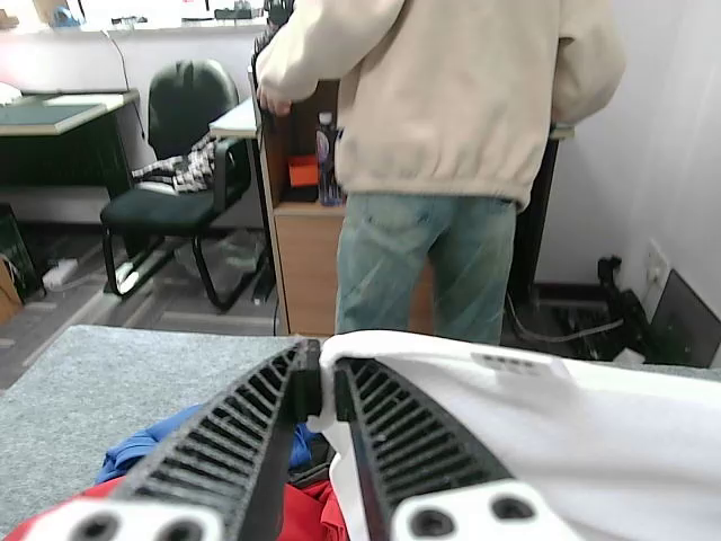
Operator: From this vantage point, how far off is the point at column 20, row 71, in meters? Reply in plain English.
Robot: Roughly 1.95 m from the viewpoint.
Operator: From this vantage point, how far off is the chair seen at column 169, row 211, in meters? Reply in plain English.
Robot: Roughly 1.66 m from the viewpoint.
Operator: From this vantage point, how far off is the point at column 140, row 490, in meters? Reply in plain English.
Robot: Roughly 0.08 m from the viewpoint.
Operator: From this vantage point, how far off is the point at column 36, row 237, in meters? Reply in plain English.
Robot: Roughly 2.36 m from the viewpoint.
Operator: From this vantage point, how far off is the point at column 208, row 58, in meters? Reply in plain English.
Robot: Roughly 1.82 m from the viewpoint.
Operator: From this vantage point, how far off is the point at column 30, row 18, in meters? Reply in plain English.
Robot: Roughly 1.89 m from the viewpoint.
